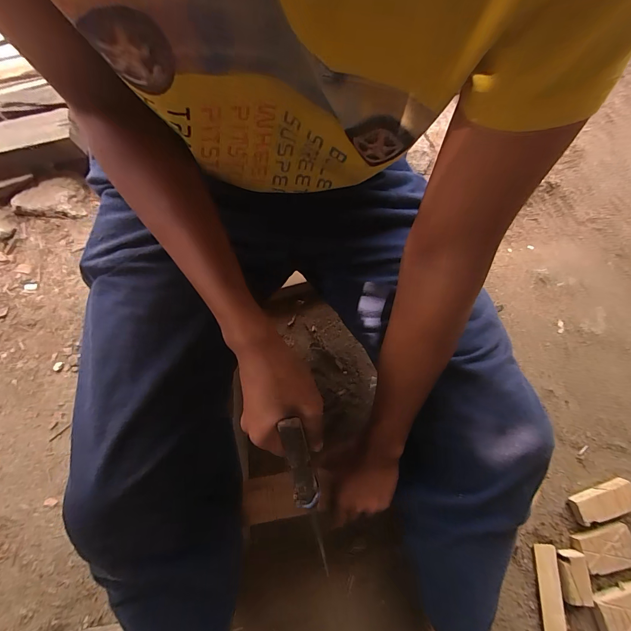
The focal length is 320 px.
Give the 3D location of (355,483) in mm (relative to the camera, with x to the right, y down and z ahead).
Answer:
(50, 207, 383)

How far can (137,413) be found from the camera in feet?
0.998

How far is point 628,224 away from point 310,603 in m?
0.979

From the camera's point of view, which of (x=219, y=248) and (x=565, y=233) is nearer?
(x=219, y=248)

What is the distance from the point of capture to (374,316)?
0.370 metres

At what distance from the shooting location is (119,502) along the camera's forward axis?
0.281 metres

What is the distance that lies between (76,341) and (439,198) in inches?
26.83

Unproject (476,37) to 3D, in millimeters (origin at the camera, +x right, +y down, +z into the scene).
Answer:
(80, -136, 163)

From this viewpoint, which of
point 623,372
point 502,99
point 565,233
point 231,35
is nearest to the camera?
point 502,99

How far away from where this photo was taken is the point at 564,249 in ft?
2.186

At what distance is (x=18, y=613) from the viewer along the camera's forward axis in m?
0.510

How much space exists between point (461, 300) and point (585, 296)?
56.0cm

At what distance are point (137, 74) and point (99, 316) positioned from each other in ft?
0.736

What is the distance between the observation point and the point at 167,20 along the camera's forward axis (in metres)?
0.184

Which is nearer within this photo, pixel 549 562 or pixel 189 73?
pixel 189 73

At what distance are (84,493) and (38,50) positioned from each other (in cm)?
33.2

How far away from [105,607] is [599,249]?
1131 mm

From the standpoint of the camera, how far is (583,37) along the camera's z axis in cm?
14.5

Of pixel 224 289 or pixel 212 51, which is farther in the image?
pixel 224 289

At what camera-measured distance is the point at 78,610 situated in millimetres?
502

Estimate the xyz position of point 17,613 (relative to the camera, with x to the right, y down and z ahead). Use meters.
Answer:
(-0.483, 0.485, 0.511)

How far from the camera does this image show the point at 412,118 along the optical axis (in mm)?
204

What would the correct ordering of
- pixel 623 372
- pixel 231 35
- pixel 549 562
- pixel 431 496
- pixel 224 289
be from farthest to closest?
pixel 623 372 → pixel 549 562 → pixel 431 496 → pixel 224 289 → pixel 231 35
